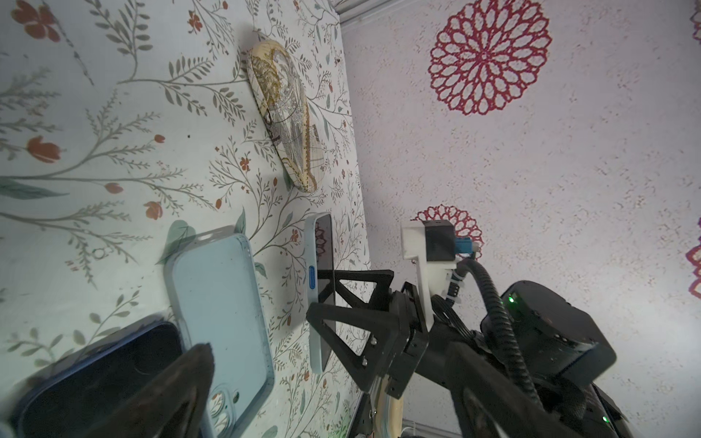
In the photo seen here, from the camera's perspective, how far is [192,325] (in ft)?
0.565

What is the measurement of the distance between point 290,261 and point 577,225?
561mm

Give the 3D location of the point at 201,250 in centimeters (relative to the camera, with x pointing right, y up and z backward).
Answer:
(-9.9, -2.4, -18.4)

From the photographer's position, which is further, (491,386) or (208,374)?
(208,374)

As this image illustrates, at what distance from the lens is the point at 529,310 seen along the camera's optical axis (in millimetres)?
184

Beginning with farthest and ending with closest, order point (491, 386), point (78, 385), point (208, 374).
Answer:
point (78, 385), point (208, 374), point (491, 386)

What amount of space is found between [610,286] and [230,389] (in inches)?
26.57

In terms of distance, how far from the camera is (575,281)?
0.494 meters

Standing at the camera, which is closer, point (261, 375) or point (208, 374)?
point (208, 374)

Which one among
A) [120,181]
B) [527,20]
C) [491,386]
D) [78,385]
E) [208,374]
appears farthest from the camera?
[527,20]

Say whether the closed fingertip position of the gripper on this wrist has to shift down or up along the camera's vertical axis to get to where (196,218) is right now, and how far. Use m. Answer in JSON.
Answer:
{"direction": "up", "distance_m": 0.049}

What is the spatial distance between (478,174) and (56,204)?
61.5cm

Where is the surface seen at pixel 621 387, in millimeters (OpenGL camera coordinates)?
(582, -321, -495)

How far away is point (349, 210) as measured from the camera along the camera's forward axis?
45.3 cm

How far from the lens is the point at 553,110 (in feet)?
1.517

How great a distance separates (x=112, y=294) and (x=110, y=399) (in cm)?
5.0

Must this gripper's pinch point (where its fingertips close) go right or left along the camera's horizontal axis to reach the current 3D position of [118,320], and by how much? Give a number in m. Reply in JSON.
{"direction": "left", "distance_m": 0.119}

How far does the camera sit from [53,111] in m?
0.121

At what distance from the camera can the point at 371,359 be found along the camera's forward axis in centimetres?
20.4

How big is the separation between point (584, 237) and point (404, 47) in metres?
0.516

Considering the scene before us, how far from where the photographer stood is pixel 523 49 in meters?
0.465

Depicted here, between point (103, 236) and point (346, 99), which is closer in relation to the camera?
point (103, 236)

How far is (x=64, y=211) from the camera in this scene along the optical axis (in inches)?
4.78

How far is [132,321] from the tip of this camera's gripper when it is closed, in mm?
125

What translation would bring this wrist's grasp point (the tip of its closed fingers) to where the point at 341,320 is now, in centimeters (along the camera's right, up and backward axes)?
(0.7, -3.6, -12.4)

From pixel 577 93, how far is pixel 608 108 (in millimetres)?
53

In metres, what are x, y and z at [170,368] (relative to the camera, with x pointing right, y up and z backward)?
(-0.052, -0.045, -0.079)
